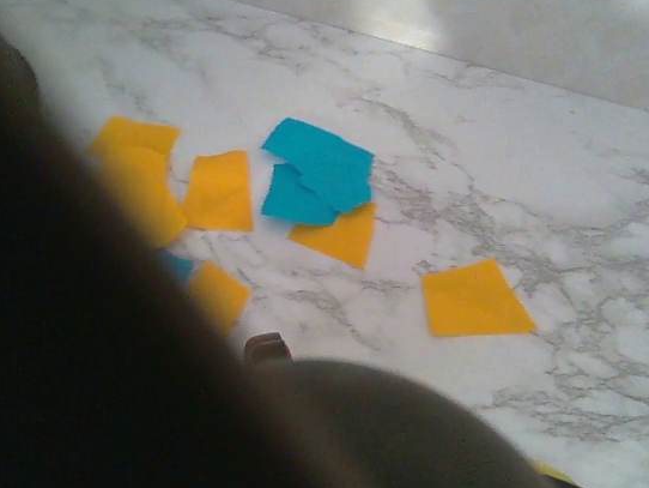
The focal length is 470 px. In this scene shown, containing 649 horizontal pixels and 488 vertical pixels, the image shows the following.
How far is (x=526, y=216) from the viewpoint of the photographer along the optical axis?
12.82 inches

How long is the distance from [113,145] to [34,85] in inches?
4.00

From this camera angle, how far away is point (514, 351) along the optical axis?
11.05 inches

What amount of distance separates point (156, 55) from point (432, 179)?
0.833 ft

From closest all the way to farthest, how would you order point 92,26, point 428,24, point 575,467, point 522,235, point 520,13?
point 575,467 → point 522,235 → point 520,13 → point 428,24 → point 92,26

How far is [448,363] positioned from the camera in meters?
0.28

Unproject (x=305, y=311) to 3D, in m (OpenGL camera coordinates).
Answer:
(-0.012, -0.041, -0.289)

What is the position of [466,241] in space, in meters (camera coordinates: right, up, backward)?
(0.093, 0.002, -0.315)

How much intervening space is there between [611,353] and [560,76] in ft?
0.72

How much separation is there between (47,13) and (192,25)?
137 millimetres

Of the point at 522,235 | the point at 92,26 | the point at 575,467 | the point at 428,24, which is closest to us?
the point at 575,467

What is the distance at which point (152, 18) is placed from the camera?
0.42 metres

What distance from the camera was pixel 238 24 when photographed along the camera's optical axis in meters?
0.41

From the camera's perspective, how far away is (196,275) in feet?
0.98

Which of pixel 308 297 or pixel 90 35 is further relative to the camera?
pixel 90 35

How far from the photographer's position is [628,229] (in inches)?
12.72

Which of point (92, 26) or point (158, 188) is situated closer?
point (158, 188)

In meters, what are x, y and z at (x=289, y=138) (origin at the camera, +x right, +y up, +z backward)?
(-0.026, 0.078, -0.351)

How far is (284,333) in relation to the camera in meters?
0.28

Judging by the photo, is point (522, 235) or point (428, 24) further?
point (428, 24)

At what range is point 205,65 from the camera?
1.278 ft

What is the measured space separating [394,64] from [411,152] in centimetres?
9.4

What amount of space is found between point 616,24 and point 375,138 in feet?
0.59
